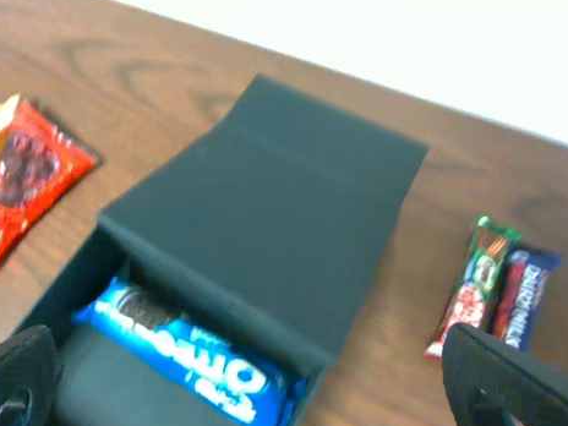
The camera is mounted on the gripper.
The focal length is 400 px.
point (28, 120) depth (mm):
383
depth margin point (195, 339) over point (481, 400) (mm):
209
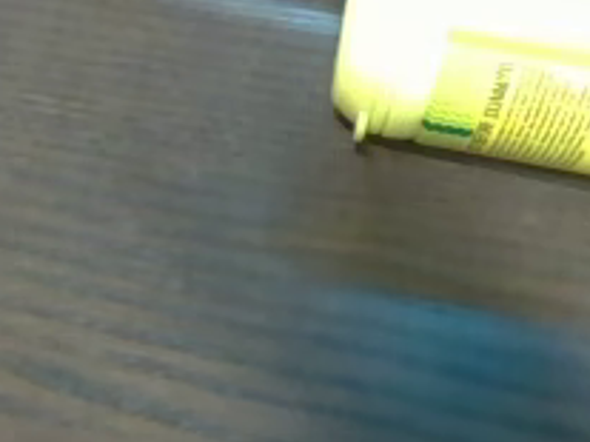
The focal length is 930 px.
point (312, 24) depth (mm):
245
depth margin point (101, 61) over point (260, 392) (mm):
44
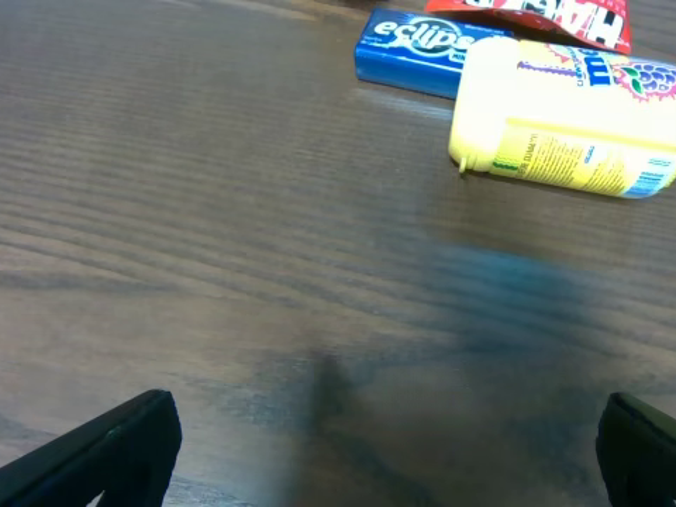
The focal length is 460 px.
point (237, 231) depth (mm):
211
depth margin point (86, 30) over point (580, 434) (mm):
127
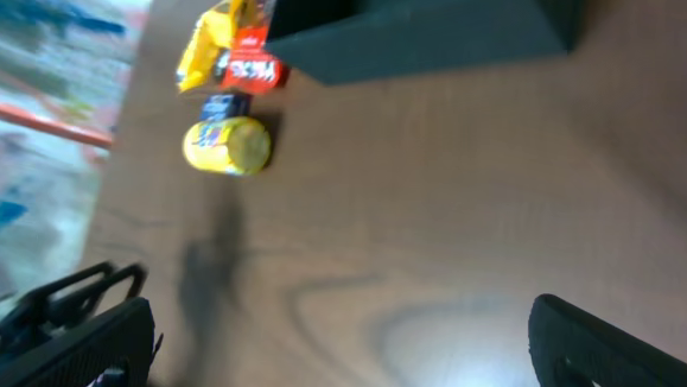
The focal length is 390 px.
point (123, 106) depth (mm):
823
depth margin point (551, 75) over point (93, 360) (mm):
143
